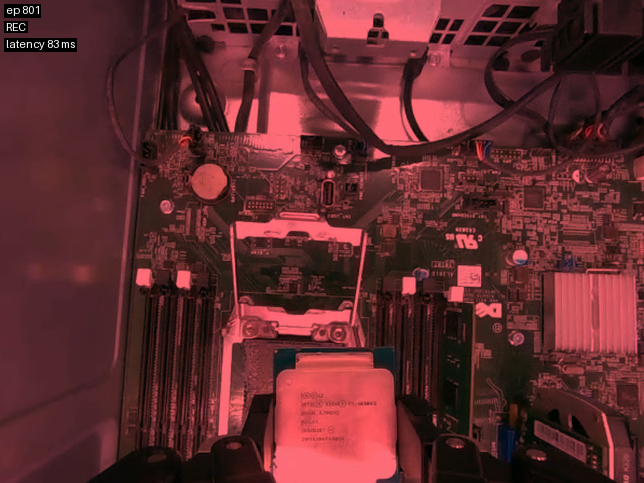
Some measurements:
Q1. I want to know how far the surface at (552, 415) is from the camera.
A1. 196 mm

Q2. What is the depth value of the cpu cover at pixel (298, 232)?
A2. 233 mm

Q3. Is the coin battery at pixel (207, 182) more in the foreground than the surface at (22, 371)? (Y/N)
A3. N

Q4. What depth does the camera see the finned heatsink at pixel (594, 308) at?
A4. 226 mm

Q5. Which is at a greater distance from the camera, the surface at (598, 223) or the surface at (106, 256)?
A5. the surface at (598, 223)

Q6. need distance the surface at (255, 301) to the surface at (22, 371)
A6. 111 mm

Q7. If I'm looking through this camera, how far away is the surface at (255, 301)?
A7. 231 mm

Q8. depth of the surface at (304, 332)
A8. 224 mm

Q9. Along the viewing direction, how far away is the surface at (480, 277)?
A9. 237 mm

